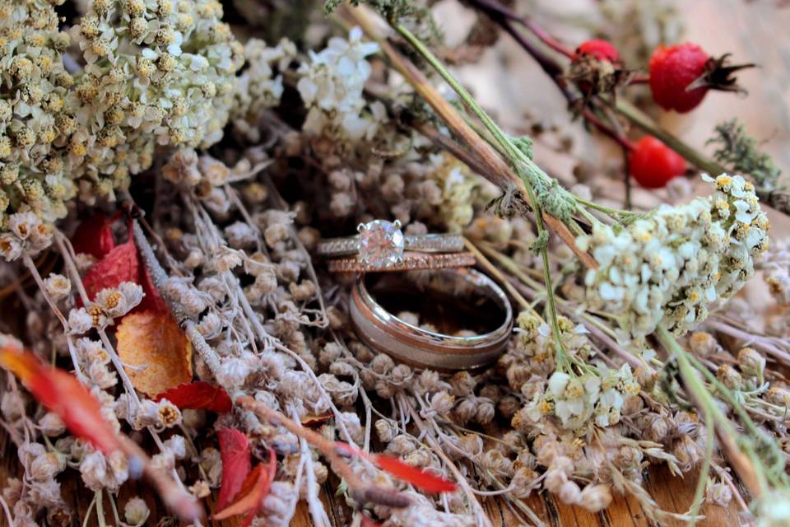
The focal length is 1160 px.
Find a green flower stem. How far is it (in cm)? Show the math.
Pixel: (520, 167)
Endpoints: (401, 24), (569, 370)
Apparent size = sqrt((569 - 401)**2 + (370 - 24)**2) = 385 px
Physical size ~ 5.0 cm
Depth = focal length * physical size / apparent size = 1160 * 5.0 / 385 = 15.1 cm
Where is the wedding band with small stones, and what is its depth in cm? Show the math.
Pixel: (394, 249)
Endpoints: (317, 248), (473, 256)
Apparent size = sqrt((473 - 317)**2 + (256 - 248)**2) = 156 px
Physical size ~ 2.3 cm
Depth = focal length * physical size / apparent size = 1160 * 2.3 / 156 = 17.1 cm
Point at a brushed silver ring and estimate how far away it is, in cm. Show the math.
Pixel: (426, 339)
Endpoints: (352, 321), (512, 324)
Apparent size = sqrt((512 - 352)**2 + (324 - 321)**2) = 160 px
Physical size ~ 2.3 cm
Depth = focal length * physical size / apparent size = 1160 * 2.3 / 160 = 16.7 cm
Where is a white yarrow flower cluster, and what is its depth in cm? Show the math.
Pixel: (677, 258)
Endpoints: (590, 305), (764, 214)
Apparent size = sqrt((764 - 590)**2 + (305 - 214)**2) = 196 px
Physical size ~ 2.3 cm
Depth = focal length * physical size / apparent size = 1160 * 2.3 / 196 = 13.6 cm
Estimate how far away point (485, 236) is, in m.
0.185
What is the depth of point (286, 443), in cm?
14.5
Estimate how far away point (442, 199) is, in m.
0.179
